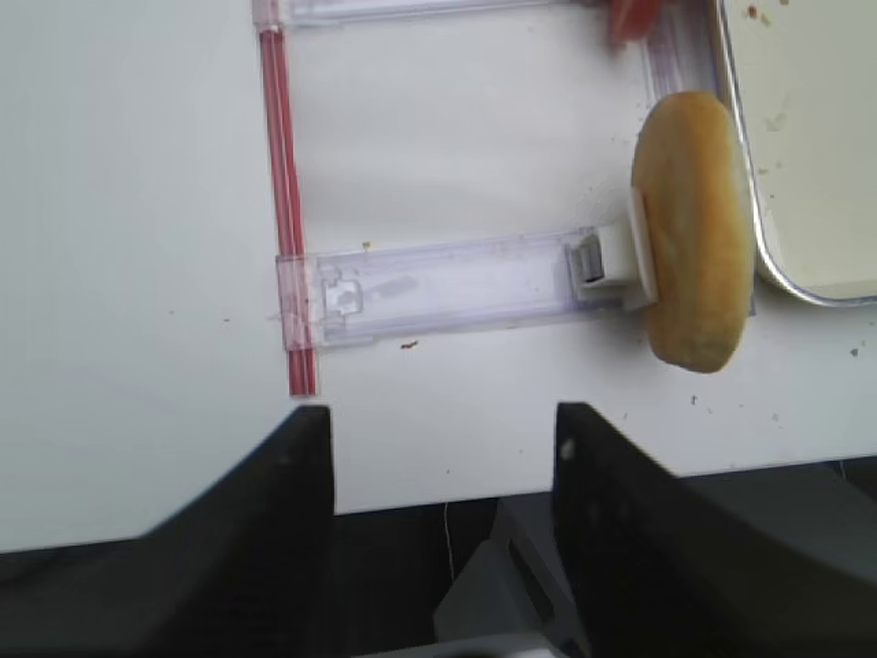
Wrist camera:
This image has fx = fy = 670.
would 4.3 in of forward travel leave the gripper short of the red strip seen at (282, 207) Yes.
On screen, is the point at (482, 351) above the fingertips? Yes.
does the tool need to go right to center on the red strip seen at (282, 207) No.
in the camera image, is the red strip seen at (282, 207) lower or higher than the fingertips Higher.
